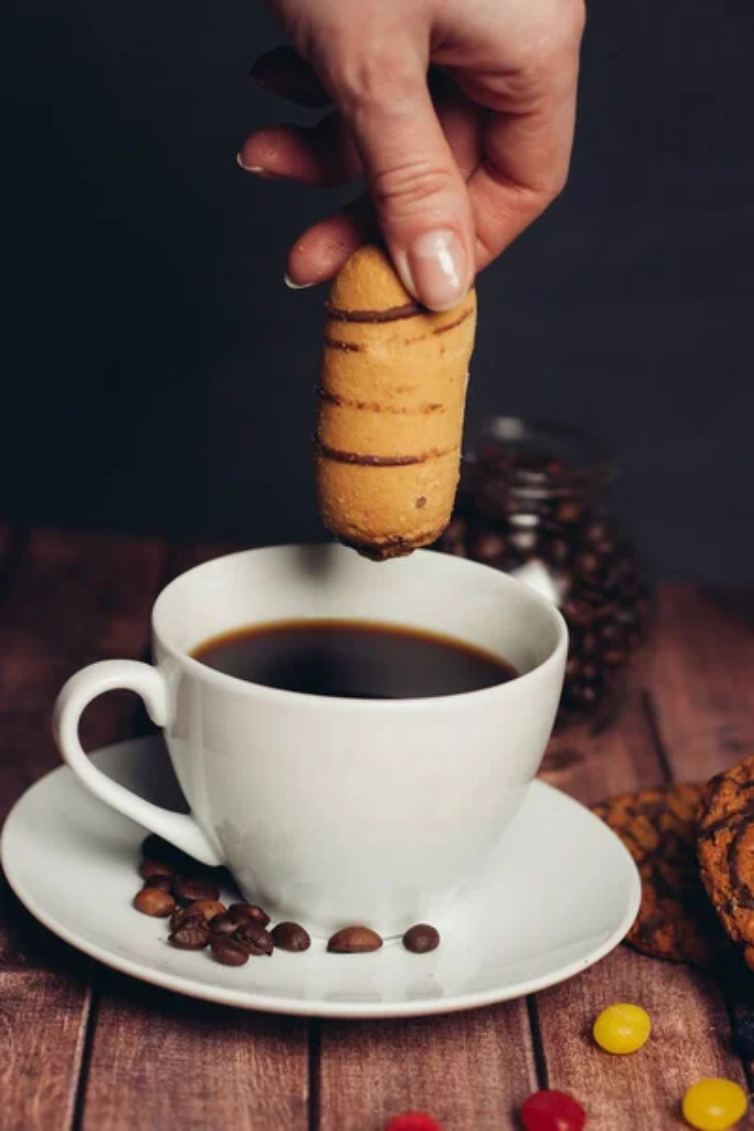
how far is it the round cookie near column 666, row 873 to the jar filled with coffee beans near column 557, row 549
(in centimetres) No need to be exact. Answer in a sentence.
The vector from the round cookie near column 666, row 873 to the jar filled with coffee beans near column 557, row 549 has a length of 12 cm.
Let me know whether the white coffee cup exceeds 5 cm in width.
yes
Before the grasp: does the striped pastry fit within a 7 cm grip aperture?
yes
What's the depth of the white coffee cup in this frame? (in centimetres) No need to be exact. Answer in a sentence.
The z-distance from the camera to the white coffee cup is 54 cm.
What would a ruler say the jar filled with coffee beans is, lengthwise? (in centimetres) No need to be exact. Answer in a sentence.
Physically, the jar filled with coffee beans is about 9 cm in length.
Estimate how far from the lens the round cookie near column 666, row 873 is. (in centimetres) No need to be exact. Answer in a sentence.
From where the picture was taken, the round cookie near column 666, row 873 is about 61 cm away.
